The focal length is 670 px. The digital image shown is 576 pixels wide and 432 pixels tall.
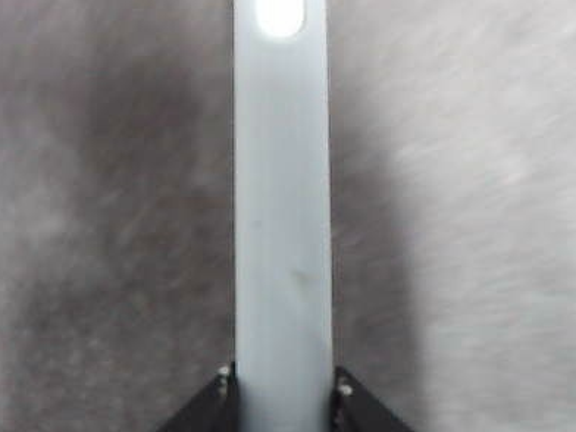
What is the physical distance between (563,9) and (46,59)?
145mm

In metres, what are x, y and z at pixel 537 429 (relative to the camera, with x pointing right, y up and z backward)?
(0.061, -0.053, -0.162)

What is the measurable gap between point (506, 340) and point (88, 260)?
0.340ft

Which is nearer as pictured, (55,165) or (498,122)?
(55,165)

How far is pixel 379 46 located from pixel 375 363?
0.085 metres

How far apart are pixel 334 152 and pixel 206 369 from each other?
0.208 feet

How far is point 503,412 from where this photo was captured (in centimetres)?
16.1

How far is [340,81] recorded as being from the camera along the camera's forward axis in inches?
6.99

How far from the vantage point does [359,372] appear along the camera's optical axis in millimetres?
157

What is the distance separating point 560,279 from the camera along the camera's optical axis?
0.175m

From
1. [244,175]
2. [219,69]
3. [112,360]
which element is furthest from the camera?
[219,69]

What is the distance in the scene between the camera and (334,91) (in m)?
0.176

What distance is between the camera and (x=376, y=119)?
177 mm

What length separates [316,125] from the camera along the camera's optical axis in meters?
0.124

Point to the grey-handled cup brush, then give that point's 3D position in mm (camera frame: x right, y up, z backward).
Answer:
[282,241], at (-1, -5, -119)

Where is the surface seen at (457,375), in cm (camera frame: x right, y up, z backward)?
(4.2, -3.9, -16.2)

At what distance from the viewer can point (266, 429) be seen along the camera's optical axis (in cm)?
11.5

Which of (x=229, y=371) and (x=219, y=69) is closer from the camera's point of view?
(x=229, y=371)
